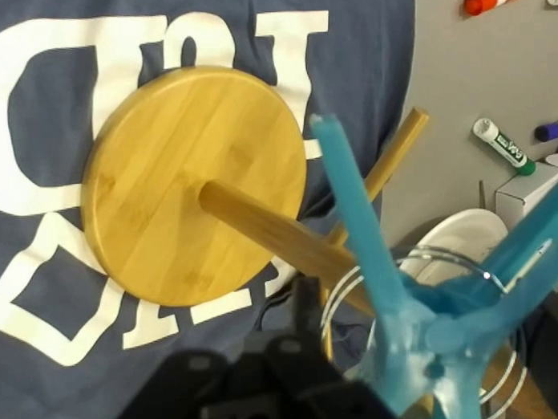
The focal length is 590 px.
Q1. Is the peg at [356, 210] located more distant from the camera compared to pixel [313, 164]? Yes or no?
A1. no

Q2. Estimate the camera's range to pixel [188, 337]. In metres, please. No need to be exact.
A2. 0.43 m

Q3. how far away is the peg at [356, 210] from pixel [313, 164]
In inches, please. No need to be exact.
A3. 11 in

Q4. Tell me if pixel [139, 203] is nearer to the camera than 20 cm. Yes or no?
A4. no

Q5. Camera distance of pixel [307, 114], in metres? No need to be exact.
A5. 0.43 m

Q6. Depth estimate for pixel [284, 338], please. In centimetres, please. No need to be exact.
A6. 12 cm

